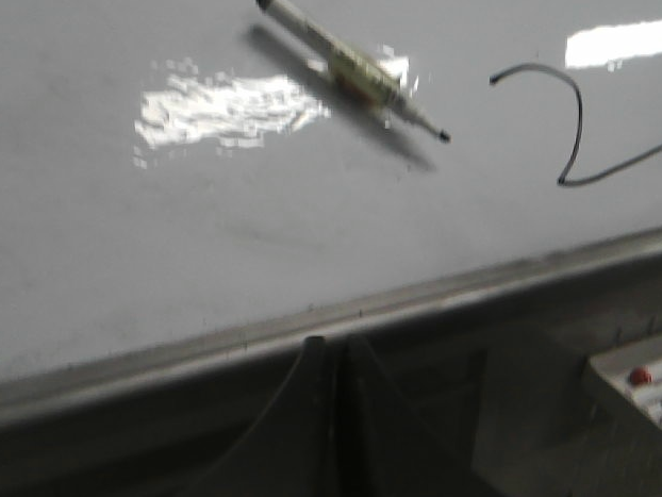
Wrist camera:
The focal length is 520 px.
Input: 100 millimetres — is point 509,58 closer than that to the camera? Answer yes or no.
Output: No
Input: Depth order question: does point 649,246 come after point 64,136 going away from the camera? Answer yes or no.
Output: Yes
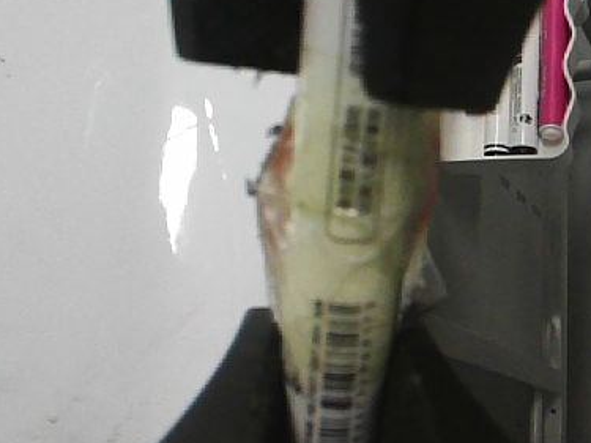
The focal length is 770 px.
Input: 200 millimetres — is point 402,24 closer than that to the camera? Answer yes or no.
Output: Yes
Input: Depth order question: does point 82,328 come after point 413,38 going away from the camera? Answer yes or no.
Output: Yes
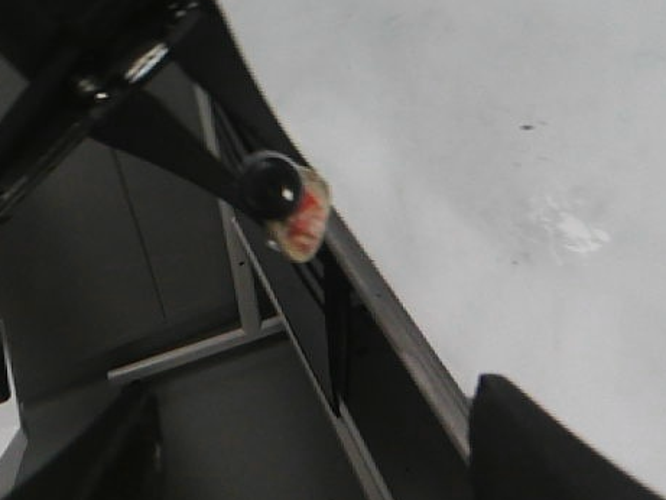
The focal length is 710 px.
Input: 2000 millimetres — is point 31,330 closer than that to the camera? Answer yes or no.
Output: Yes
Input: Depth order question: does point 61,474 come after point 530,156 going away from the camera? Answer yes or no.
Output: No
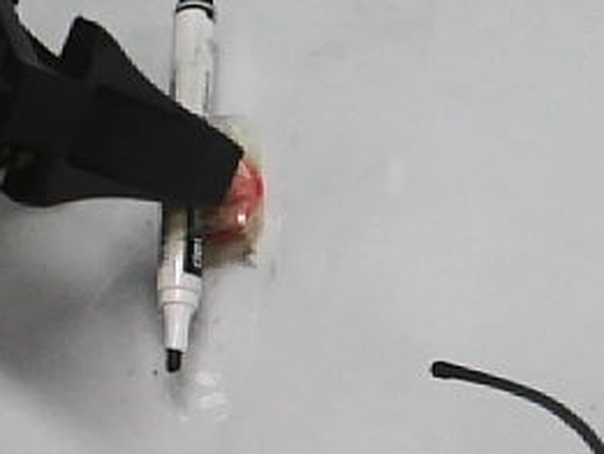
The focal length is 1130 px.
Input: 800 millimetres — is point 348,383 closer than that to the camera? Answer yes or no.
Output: Yes
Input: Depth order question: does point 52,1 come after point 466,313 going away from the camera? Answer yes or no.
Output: Yes
